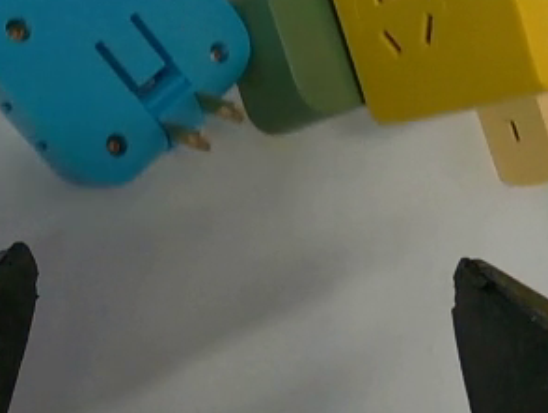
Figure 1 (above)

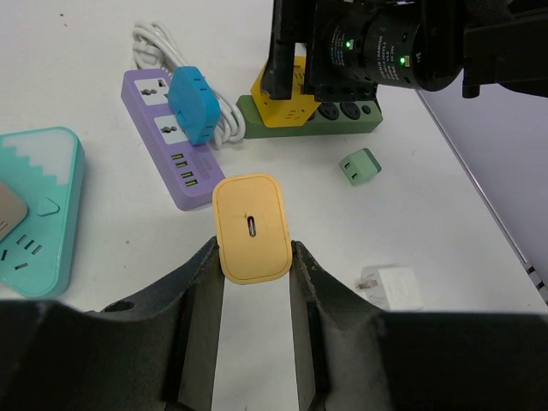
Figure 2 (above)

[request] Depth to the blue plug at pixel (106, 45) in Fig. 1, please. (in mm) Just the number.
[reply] 183
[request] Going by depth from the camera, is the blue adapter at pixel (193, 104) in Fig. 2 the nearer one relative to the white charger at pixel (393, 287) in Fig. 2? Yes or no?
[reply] Yes
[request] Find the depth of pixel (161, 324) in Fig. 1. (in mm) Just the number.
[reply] 204
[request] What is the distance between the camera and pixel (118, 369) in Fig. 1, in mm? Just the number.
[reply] 197
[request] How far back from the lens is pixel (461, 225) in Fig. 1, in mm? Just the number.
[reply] 265
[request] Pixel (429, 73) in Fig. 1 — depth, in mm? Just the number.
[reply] 181
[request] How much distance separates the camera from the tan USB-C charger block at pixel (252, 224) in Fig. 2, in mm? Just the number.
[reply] 131
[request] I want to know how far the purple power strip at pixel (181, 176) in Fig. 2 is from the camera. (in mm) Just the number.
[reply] 324
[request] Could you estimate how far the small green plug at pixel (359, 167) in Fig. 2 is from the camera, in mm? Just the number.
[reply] 453
